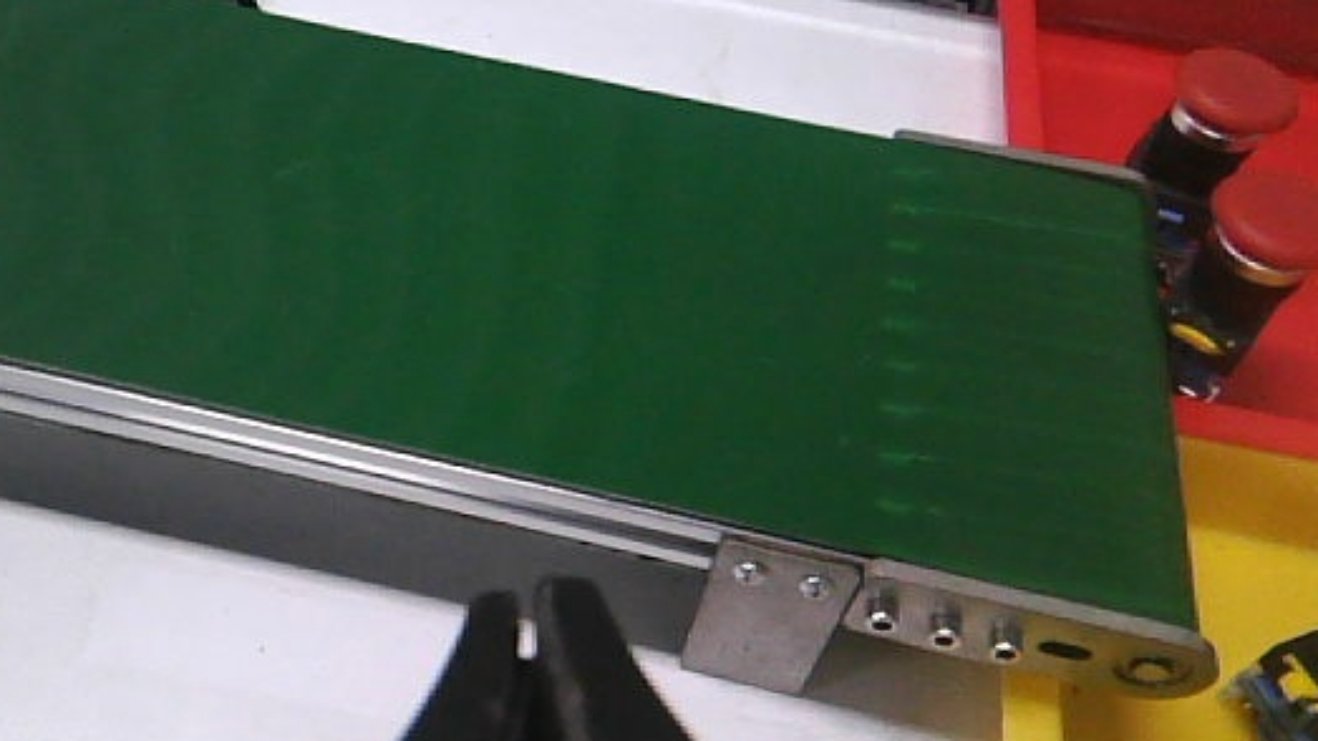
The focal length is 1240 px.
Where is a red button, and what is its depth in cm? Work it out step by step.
Pixel: (1228, 86)
Edges: (1178, 91), (1296, 91)
Apparent size = 1296 - 1178 = 118 px
Actual size ~ 3.6 cm
Depth = focal length * actual size / apparent size = 1240 * 3.6 / 118 = 37.8 cm
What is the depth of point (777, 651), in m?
0.323
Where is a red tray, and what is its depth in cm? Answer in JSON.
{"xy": [1100, 11], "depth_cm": 51.7}
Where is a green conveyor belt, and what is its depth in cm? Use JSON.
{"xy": [880, 349], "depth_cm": 32.8}
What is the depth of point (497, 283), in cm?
33.4
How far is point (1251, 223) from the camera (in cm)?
35.4
